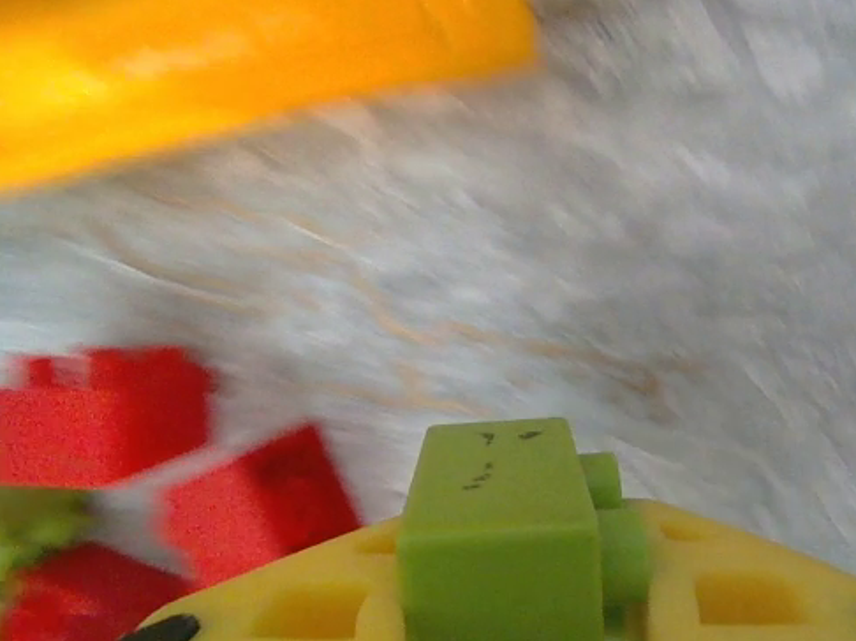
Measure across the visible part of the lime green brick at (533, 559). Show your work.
True span ~ 2.5 cm
Endpoints: (398, 559), (647, 559)
Span in the image = 647 - 398 = 249 px
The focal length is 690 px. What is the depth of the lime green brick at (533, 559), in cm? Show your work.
Distance = focal length * true span / span in the image = 690 * 2.5 / 249 = 6.9 cm
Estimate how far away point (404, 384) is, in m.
0.151
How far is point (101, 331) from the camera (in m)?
0.163
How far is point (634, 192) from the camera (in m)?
0.142
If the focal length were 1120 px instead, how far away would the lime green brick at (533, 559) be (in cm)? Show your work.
Distance = focal length * true span / span in the image = 1120 * 2.5 / 249 = 11.2 cm
